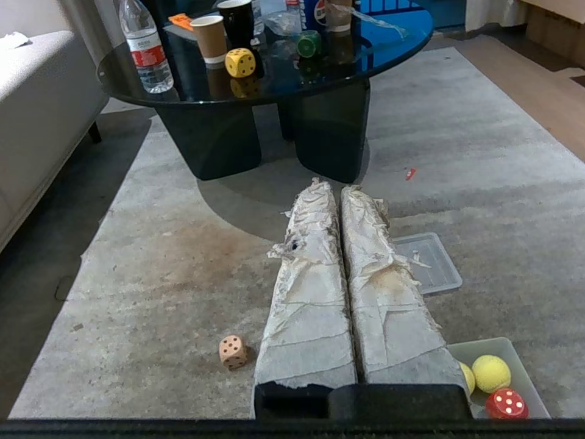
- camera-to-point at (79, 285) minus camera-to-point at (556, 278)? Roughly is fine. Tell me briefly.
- By about 20 cm.
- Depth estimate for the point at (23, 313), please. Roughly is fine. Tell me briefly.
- Close to 103 cm.
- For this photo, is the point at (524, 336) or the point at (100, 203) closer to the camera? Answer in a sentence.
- The point at (524, 336) is closer to the camera.
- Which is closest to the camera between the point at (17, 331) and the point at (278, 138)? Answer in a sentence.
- I'd say the point at (17, 331).
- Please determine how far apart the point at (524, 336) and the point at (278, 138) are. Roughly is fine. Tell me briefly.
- About 106 cm.
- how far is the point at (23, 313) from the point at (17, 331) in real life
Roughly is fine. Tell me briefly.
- Approximately 5 cm.
